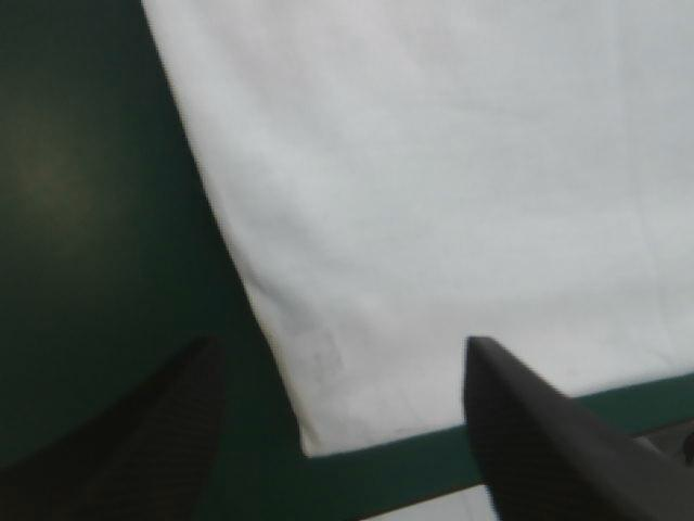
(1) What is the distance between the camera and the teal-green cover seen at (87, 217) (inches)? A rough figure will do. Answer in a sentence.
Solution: The estimated depth of the teal-green cover seen at (87, 217) from the camera is 6 inches.
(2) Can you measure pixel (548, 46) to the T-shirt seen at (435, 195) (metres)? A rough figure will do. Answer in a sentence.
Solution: Going straight from pixel (548, 46) to the T-shirt seen at (435, 195) covers 0.05 metres.
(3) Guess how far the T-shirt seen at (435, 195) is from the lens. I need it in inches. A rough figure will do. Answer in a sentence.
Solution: In this image, the depth of the T-shirt seen at (435, 195) is roughly 7 inches.
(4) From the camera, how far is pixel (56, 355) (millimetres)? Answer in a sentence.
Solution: Pixel (56, 355) appears at a camera distance of 162 millimetres.
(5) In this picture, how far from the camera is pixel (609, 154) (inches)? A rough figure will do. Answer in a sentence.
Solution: From the lens, pixel (609, 154) is about 7 inches away.
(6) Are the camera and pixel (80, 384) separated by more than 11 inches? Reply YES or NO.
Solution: NO
